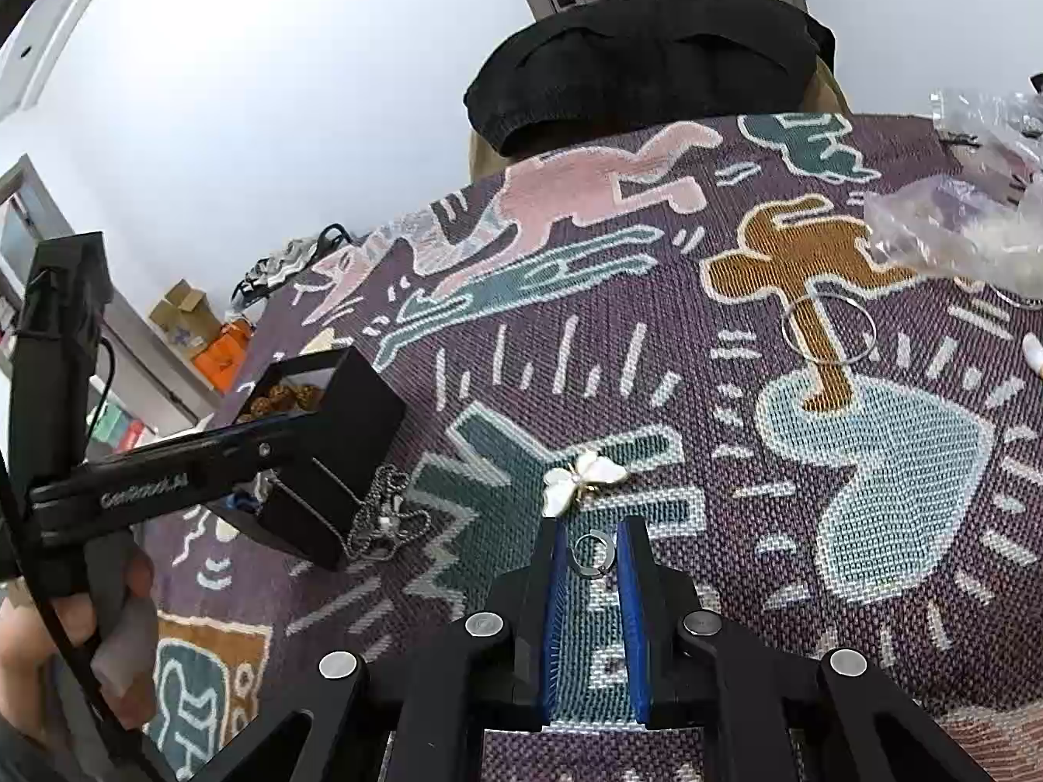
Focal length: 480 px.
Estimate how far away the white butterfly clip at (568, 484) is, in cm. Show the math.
True span ≈ 3.5 cm
Opposite edges: (543, 499), (613, 460)
Apparent span = sqrt((613 - 543)^2 + (499 - 460)^2) = 80 px
Depth = focal length * true span / apparent span = 480 * 3.5 / 80 = 21.0 cm
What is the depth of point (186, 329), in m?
1.826
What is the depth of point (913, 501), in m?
0.155
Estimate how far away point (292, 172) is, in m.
1.461
